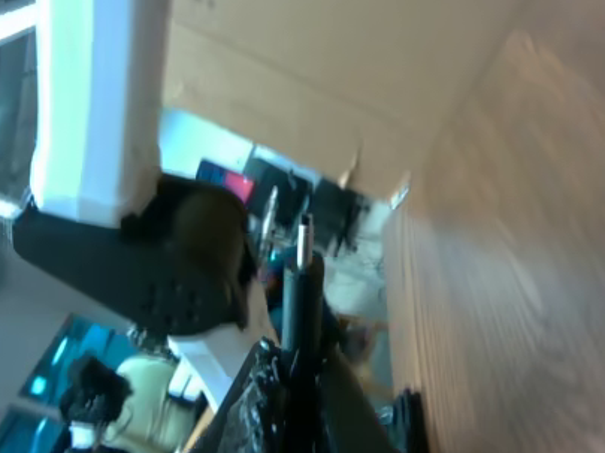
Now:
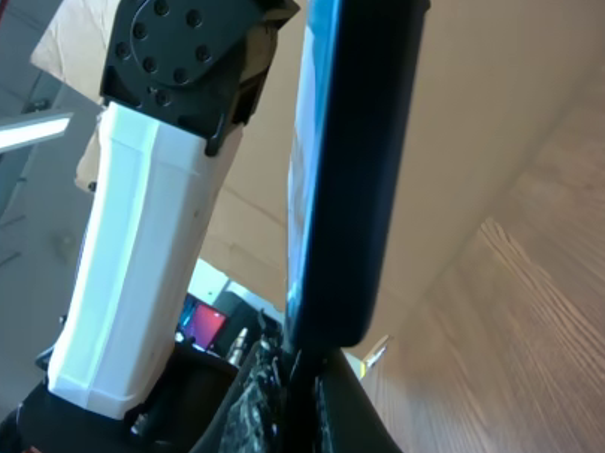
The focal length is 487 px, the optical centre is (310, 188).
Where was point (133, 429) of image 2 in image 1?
moved
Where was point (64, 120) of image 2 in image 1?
hidden
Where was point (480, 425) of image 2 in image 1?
[510, 250]
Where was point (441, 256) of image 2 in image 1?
[461, 82]
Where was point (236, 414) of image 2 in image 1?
on the gripper
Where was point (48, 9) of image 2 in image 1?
out of view
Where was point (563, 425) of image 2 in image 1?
[604, 240]
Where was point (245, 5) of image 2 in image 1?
moved
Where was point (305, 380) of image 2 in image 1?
on the gripper
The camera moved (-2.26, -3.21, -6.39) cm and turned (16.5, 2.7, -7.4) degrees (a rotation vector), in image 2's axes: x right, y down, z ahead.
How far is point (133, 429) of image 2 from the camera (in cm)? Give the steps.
In image 1: it moved, so can't triangulate
Estimated depth ≈ 28.4 cm
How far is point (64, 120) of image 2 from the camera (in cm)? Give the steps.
In image 1: hidden, so can't triangulate
Estimated depth ≈ 331.2 cm
